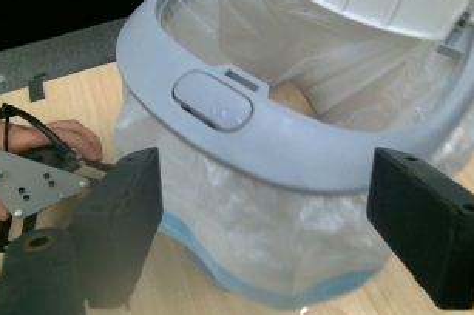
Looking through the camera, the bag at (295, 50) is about 0.327 m away.
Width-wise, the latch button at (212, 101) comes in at 0.021 m.
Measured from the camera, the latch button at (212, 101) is 0.156 m away.
